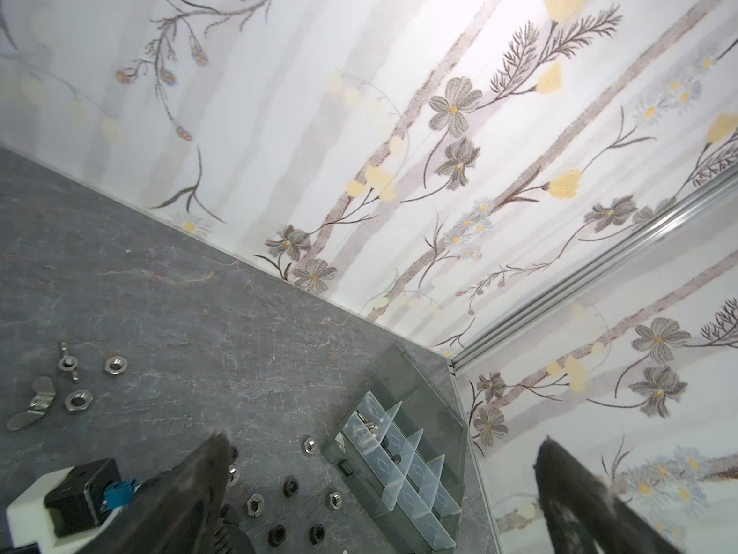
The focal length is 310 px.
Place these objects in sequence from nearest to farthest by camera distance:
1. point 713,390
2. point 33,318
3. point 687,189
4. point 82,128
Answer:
point 33,318 → point 82,128 → point 713,390 → point 687,189

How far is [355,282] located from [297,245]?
0.18m

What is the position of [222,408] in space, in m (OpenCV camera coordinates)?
(-0.230, 0.194, 0.507)

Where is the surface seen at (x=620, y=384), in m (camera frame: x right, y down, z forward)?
(0.589, 0.234, 0.708)

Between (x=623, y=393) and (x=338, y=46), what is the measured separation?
89.4cm

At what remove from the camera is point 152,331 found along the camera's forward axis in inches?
20.01

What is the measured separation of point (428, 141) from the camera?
61.2cm

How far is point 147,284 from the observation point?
54.5cm

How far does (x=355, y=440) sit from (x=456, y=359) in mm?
584

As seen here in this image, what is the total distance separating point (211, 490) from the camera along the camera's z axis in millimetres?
87

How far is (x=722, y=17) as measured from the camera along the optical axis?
51.6 centimetres

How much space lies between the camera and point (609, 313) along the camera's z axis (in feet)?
2.57

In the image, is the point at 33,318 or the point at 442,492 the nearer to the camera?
the point at 33,318

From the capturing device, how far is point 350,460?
541 mm

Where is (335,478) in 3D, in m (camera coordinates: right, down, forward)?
(-0.056, 0.331, 0.558)

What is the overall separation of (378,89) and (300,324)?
471mm

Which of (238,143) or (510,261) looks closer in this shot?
(238,143)

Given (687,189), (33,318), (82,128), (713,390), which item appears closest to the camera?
(33,318)

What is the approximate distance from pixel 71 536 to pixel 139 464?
22.7 cm

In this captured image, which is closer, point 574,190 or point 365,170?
point 365,170

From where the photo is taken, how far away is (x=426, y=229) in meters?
0.75

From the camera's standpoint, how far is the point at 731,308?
60.7 cm

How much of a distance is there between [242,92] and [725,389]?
1025 mm
